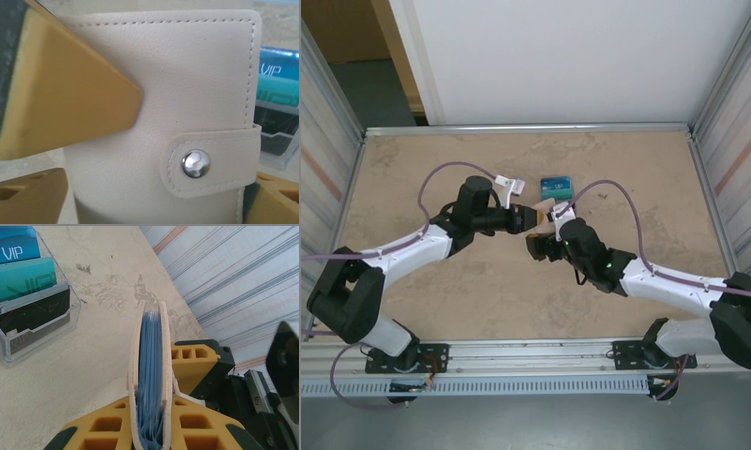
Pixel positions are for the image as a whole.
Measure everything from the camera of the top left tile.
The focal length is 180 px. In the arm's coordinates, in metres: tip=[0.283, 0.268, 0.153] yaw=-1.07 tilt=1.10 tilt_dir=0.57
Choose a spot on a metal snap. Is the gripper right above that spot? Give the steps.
Metal snap: pixel (196, 163)
Going straight down, the gripper lands at: (149, 177)
Error right in the image ~ 0.020 m
Error up in the image ~ -0.005 m, after correcting for the viewing angle (in raw pixels, the point is above the landing spot)
Image right, in the arm's axes = (cos(yaw), sin(yaw)) = (cos(-1.07), sin(-1.07)) = (0.480, -0.877)
Image up, in the arm's axes = (-sin(yaw), cos(yaw)) = (0.877, 0.480)
Move = error right * image right + error up * image up = 0.020 * (0.480, -0.877) + (-0.005) * (0.877, 0.480) = (0.005, -0.020) m
Goal = tip + move = (0.283, 0.268) + (0.005, -0.020) = (0.288, 0.248) m
Length of the move = sqrt(0.005**2 + (-0.020)**2) = 0.021 m
Lined up (within 0.02 m)? 0.021 >= 0.02, so no
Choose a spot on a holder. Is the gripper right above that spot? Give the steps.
Holder: pixel (159, 93)
Going straight down, the gripper lands at: (149, 177)
Error right in the image ~ 0.010 m
Error up in the image ~ 0.015 m
Image right, in the arm's axes = (cos(yaw), sin(yaw)) = (cos(-1.07), sin(-1.07)) = (0.480, -0.877)
Image up, in the arm's axes = (-sin(yaw), cos(yaw)) = (0.877, 0.480)
Move = error right * image right + error up * image up = 0.010 * (0.480, -0.877) + 0.015 * (0.877, 0.480) = (0.018, -0.002) m
Goal = tip + move = (0.283, 0.268) + (0.018, -0.002) = (0.301, 0.266) m
Length of the move = sqrt(0.018**2 + (-0.002)**2) = 0.018 m
Lined up (within 0.02 m)? 0.018 < 0.02, so yes
